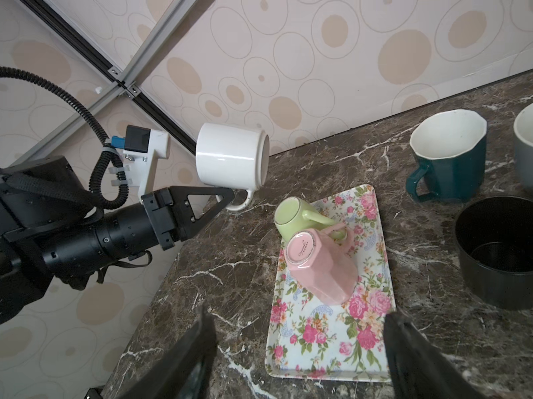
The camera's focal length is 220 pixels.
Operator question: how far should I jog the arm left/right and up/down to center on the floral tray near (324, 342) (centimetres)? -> right 3.5 centimeters, then down 24.0 centimeters
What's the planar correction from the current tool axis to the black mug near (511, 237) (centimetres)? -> right 24.4 centimeters, then down 6.7 centimeters
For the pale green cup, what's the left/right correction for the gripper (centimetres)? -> left 0.6 centimeters
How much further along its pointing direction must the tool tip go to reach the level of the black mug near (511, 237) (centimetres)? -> about 15.3 centimeters
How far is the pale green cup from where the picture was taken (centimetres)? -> about 36.6 centimeters
